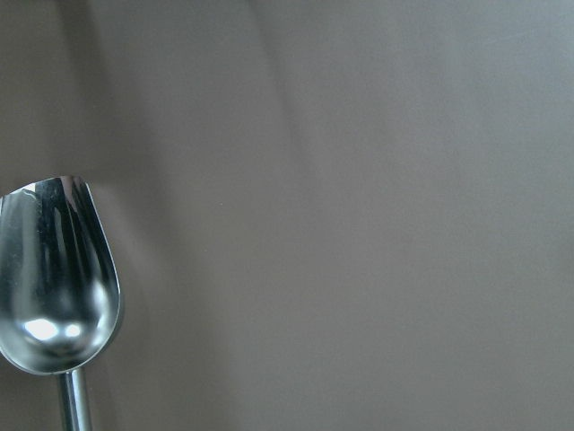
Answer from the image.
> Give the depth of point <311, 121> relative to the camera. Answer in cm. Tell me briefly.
33.4 centimetres, roughly.
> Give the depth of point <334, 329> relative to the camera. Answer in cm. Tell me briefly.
33.8 centimetres, roughly.
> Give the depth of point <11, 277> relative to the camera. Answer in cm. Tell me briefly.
30.3 centimetres, roughly.
